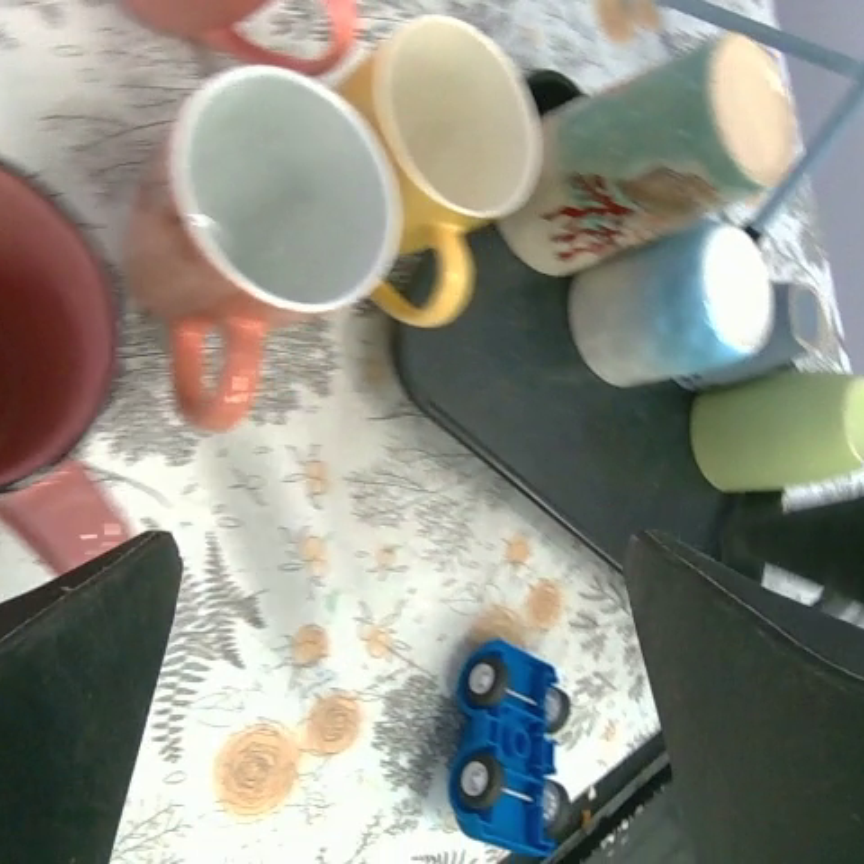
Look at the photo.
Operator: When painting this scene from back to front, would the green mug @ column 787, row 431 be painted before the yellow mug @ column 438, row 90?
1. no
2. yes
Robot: 2
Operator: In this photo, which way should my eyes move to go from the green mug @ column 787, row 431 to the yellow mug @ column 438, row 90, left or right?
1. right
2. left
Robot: 2
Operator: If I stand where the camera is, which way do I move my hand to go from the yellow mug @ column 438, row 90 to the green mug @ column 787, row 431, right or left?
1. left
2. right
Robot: 2
